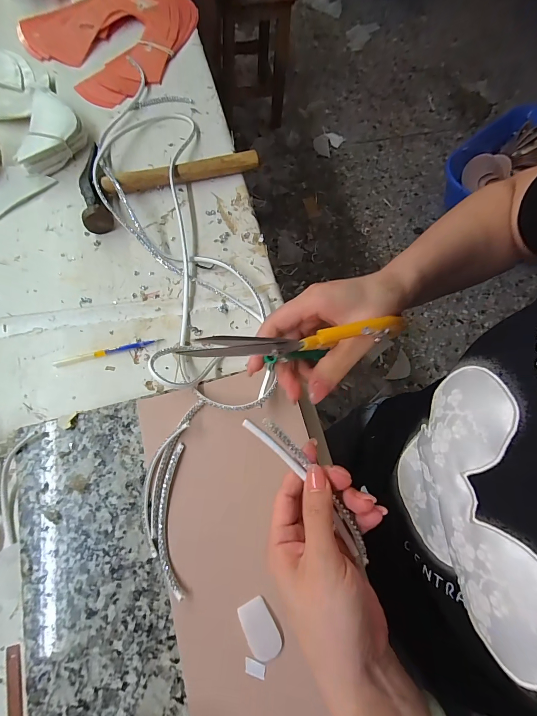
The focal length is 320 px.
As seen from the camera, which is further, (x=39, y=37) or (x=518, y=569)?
(x=39, y=37)

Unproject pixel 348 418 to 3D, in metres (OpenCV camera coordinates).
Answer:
(0.116, 0.090, 0.492)

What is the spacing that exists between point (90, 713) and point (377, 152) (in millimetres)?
1823

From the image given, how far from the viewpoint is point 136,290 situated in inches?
14.96

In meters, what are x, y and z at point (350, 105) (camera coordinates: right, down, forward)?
(0.385, -1.215, 1.574)

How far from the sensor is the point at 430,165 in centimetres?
149.9

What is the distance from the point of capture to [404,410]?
459mm

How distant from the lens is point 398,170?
1.48 m

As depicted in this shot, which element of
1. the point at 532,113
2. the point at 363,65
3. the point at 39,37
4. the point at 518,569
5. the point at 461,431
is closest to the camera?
the point at 518,569

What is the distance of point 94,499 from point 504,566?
303 mm

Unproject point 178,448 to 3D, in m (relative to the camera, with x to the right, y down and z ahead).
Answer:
(-0.088, 0.086, 0.300)

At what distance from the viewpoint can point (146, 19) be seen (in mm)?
517

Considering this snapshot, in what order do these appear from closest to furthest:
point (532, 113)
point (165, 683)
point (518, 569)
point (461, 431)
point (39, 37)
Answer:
point (518, 569)
point (461, 431)
point (165, 683)
point (39, 37)
point (532, 113)

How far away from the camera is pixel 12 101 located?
0.44m

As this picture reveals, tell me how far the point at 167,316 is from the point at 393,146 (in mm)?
1614

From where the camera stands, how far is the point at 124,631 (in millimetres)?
258

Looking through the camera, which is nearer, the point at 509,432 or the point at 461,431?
the point at 509,432

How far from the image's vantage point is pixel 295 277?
4.009 feet

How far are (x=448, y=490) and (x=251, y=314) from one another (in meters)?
0.25

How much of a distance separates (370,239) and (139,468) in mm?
1291

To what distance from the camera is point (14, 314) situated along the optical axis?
0.36m

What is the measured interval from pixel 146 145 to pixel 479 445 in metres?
0.53
